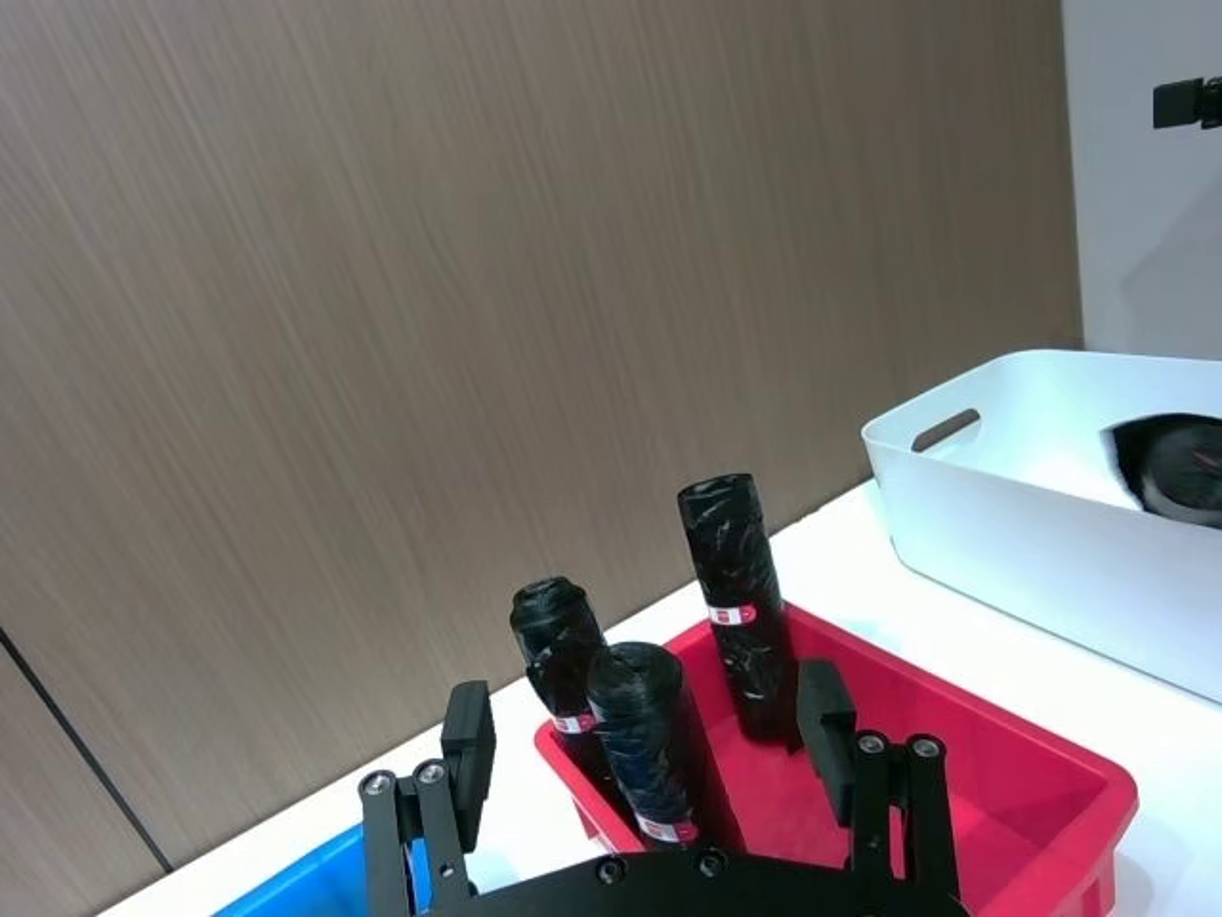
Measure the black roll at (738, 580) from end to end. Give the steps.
Real size ≈ 16.3 cm
Endpoints: (712, 480), (781, 740)
Apparent size = √((781 − 712)² + (740 − 480)²) = 269 px
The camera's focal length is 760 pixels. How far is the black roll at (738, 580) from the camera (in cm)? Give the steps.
Distance from the camera = focal length × real size ÷ apparent size = 760 × 16.3 ÷ 269 = 46.1 cm
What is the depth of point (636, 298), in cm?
59.4
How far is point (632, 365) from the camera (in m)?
0.603
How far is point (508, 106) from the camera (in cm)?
52.4
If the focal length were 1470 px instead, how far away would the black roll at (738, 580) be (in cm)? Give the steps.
Distance from the camera = focal length × real size ÷ apparent size = 1470 × 16.3 ÷ 269 = 89.1 cm
